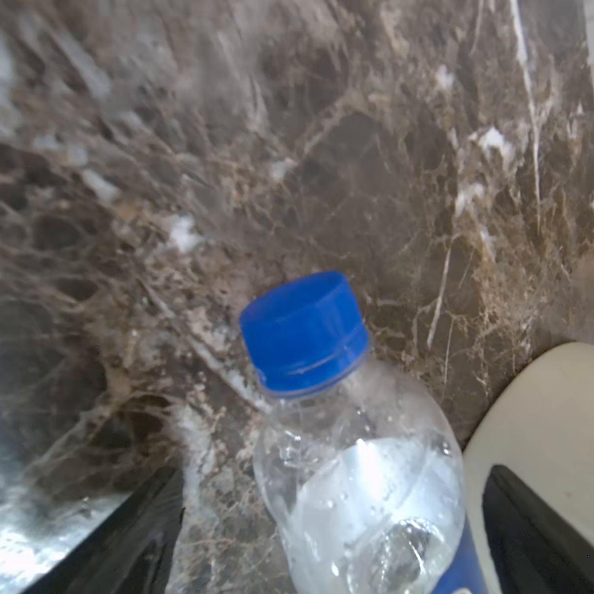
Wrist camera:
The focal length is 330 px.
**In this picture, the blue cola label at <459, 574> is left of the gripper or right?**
right

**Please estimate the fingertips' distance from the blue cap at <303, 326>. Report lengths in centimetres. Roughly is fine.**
5cm.

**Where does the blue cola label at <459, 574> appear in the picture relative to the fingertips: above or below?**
Below.

